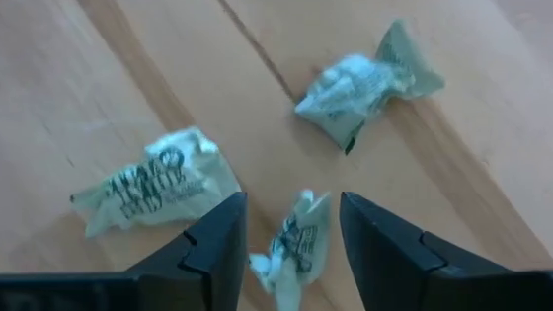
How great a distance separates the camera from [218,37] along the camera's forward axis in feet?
0.396

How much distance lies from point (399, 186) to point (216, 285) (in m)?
0.081

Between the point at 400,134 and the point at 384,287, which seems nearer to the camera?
the point at 384,287

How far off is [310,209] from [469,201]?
6.1cm

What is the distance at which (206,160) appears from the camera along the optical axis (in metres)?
0.114

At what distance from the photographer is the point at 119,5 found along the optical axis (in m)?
0.120

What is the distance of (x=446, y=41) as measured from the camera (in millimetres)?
124

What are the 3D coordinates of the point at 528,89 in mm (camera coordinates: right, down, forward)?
(96, -25, 124)

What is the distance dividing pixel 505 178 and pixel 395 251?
0.077 meters

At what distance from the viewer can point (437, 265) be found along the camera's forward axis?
0.063 m

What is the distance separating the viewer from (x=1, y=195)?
0.114 m

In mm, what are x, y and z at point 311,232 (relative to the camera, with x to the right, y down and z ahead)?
(12, 26, 111)

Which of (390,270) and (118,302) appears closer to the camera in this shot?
(118,302)

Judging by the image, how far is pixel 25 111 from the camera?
116 mm

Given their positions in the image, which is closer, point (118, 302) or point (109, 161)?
point (118, 302)

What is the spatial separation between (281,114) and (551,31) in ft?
0.360

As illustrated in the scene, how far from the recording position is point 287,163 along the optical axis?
11.9cm

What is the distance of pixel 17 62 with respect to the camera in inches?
4.62

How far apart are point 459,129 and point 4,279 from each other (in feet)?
0.438

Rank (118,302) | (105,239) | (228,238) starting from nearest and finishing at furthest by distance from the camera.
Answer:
(118,302), (228,238), (105,239)

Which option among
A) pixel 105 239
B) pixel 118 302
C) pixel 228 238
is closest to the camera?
pixel 118 302

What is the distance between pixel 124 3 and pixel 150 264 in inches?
4.10

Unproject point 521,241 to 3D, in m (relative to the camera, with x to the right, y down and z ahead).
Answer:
(0.091, 0.032, 0.120)
